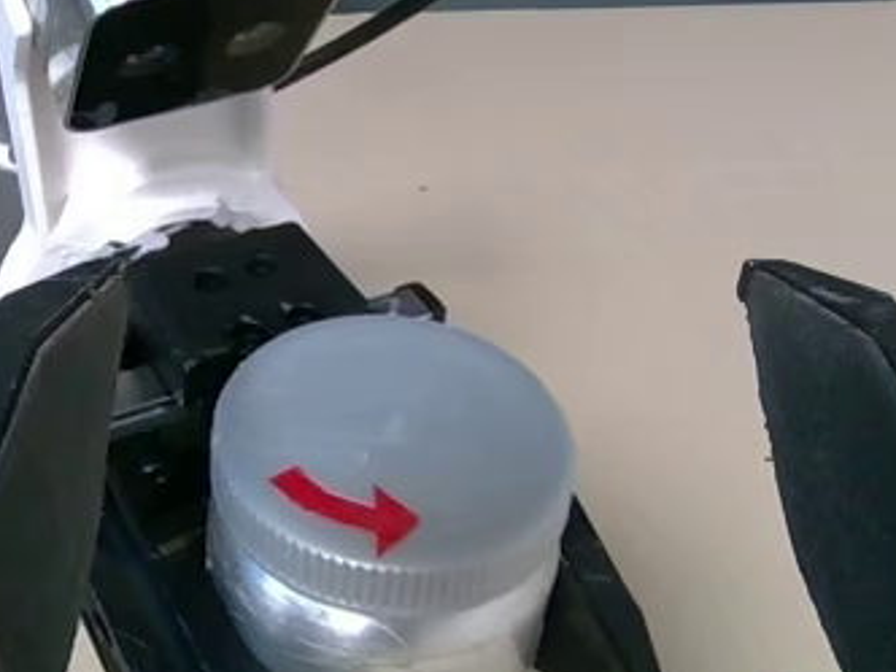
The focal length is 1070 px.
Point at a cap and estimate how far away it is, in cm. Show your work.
Pixel: (387, 465)
Endpoints: (211, 464), (570, 464)
Apparent size = 570 − 211 = 359 px
Physical size ≈ 4.4 cm
Depth = focal length × physical size ÷ apparent size = 1070 × 4.4 ÷ 359 = 13.1 cm
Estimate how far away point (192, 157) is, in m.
0.20
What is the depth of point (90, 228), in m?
0.19
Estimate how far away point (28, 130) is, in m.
0.18
